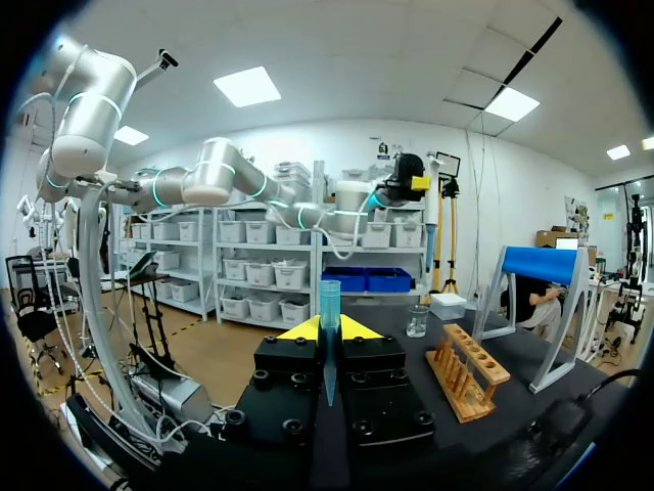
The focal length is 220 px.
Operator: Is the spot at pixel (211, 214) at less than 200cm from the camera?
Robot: no
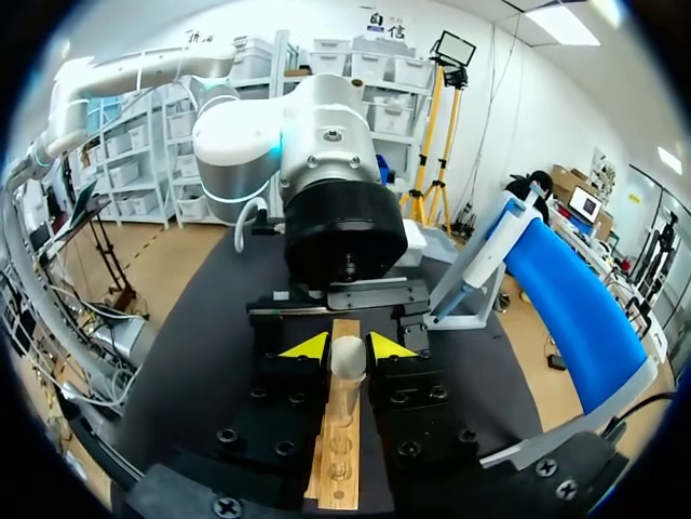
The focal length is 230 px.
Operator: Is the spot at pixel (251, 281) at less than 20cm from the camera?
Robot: no
